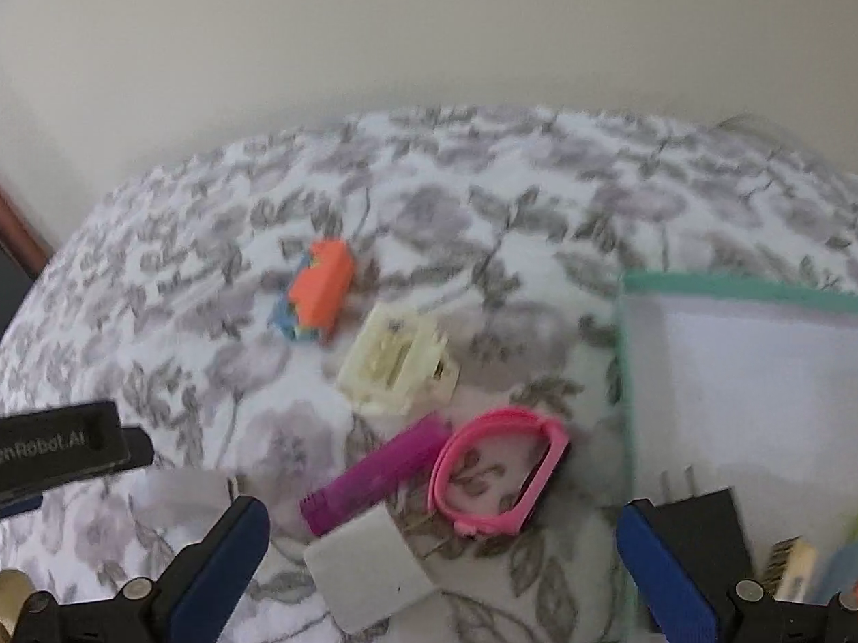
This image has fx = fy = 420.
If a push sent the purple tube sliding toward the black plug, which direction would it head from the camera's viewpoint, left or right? right
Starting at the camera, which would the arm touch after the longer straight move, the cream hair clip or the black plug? the cream hair clip
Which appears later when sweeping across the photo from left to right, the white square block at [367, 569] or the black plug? the black plug
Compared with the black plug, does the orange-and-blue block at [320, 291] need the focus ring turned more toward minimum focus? no
